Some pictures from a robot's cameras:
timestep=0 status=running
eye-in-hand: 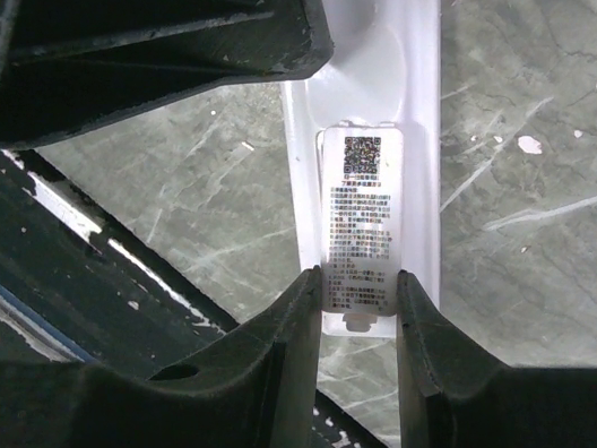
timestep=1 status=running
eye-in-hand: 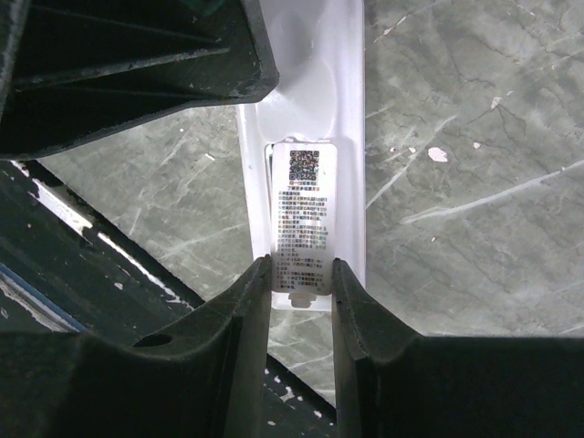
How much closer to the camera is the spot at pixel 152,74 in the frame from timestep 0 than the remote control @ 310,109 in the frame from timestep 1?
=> 0.040 metres
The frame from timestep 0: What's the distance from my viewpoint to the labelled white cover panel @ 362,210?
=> around 0.142 metres
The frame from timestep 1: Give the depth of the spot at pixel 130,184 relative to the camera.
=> around 0.192 metres
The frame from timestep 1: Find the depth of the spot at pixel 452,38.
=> around 0.141 metres
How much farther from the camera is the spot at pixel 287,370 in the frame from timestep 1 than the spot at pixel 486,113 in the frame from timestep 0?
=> 0.067 metres
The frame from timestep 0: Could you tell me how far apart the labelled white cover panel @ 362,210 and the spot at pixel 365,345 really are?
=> around 0.080 metres
